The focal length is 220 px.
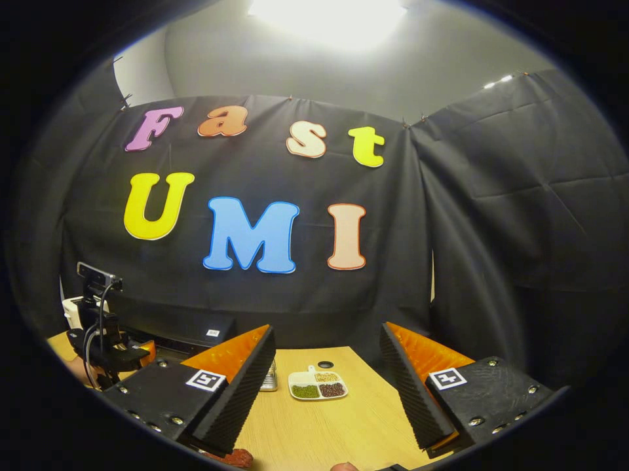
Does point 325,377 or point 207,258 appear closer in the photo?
point 325,377

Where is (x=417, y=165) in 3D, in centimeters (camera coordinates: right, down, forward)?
(56.8, -45.0, 101.1)

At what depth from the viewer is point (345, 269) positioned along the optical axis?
2.686 ft

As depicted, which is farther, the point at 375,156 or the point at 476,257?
the point at 375,156

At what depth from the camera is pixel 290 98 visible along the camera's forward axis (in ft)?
3.14

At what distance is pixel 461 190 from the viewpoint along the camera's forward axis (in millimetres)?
749

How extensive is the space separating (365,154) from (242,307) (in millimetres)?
977

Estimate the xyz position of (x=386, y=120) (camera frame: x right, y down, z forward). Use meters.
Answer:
(0.460, -0.865, 1.126)

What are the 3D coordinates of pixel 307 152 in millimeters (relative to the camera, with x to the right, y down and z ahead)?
(-35, -433, 892)

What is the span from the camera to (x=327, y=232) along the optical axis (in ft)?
2.73

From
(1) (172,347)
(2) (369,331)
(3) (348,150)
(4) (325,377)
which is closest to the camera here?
(1) (172,347)

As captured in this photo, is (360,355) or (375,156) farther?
(375,156)

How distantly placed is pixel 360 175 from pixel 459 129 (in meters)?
0.64

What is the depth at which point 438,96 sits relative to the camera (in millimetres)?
1039

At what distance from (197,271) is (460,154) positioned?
127.6 cm

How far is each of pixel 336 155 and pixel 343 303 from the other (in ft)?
2.47

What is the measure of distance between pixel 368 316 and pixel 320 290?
0.834 feet

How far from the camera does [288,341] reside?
0.70 meters

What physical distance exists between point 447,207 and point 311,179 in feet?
2.06

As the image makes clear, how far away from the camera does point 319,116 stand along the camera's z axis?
0.97 meters

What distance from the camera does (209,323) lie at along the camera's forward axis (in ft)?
1.66

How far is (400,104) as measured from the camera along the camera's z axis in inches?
47.18

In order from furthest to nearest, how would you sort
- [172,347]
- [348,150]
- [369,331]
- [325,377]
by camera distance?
[348,150], [369,331], [325,377], [172,347]
